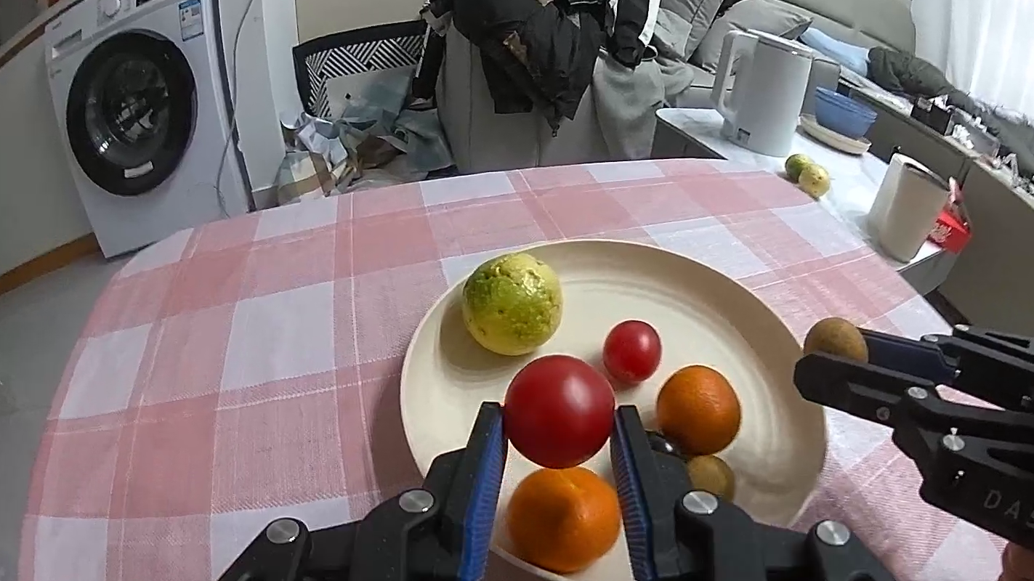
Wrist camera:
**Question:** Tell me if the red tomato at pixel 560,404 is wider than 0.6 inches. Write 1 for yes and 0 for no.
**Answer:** 1

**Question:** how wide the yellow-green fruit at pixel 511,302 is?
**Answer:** 1.8 inches

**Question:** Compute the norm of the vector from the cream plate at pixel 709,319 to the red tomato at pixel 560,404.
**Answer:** 6.6 inches

